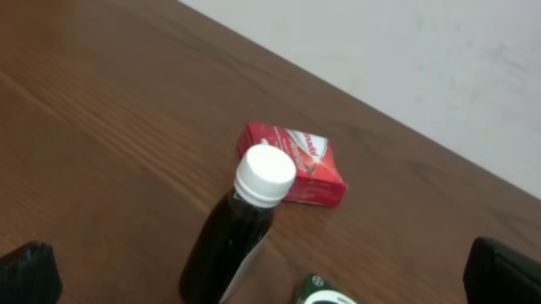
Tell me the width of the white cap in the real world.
0.029m

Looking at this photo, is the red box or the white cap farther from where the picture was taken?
the red box

